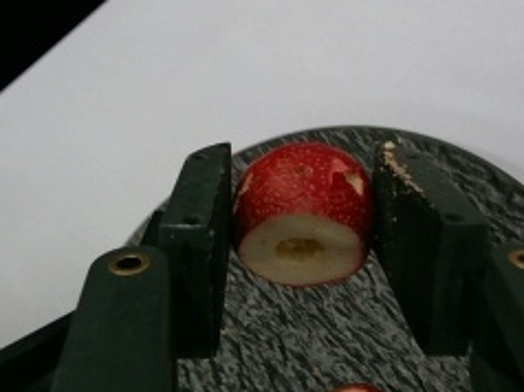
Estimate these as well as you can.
**I'd like to know the width of the red fruit slice at (304, 205).**
~2.7 centimetres

**between the red fruit slice at (304, 205) and the black textured plate at (311, 338) which is further from camera**
the black textured plate

